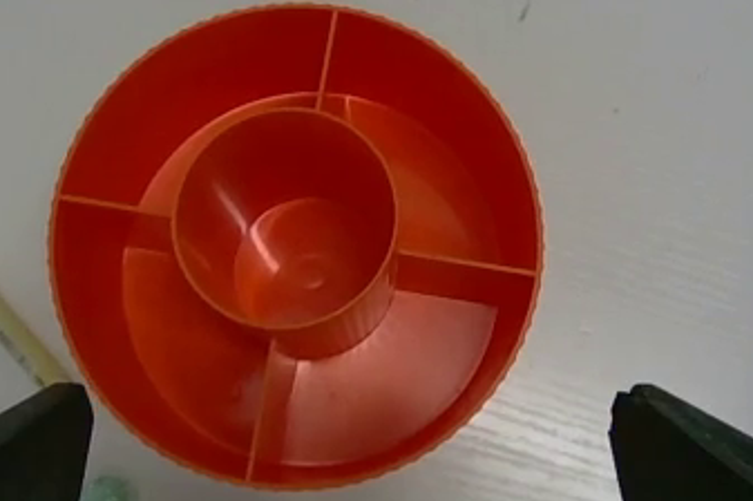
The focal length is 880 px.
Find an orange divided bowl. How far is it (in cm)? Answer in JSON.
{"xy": [296, 220], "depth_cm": 32.8}
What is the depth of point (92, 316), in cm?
27.9
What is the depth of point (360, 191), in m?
0.290
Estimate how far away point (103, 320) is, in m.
0.289
